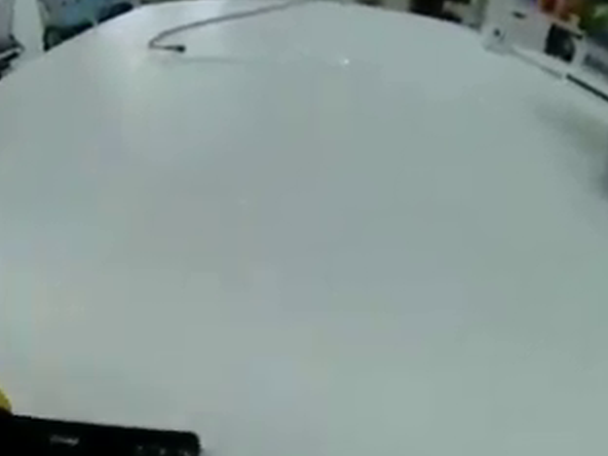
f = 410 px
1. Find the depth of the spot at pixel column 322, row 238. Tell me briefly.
Approximately 27.2 centimeters.
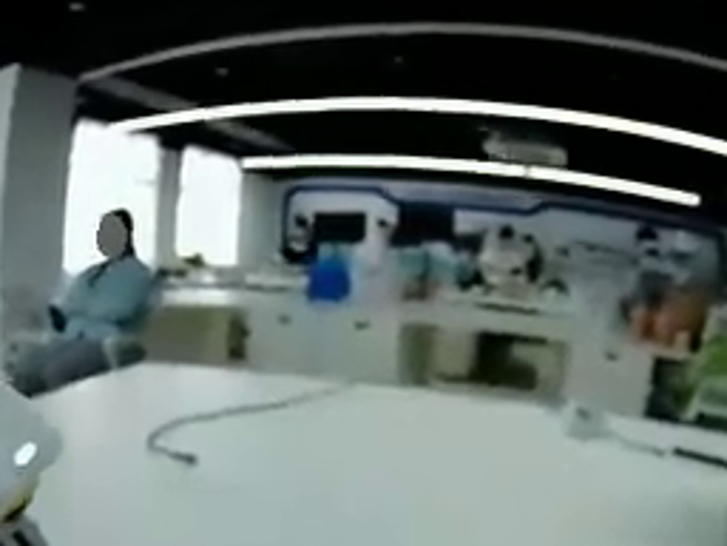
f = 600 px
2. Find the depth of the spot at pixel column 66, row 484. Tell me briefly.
Approximately 60.6 centimeters.
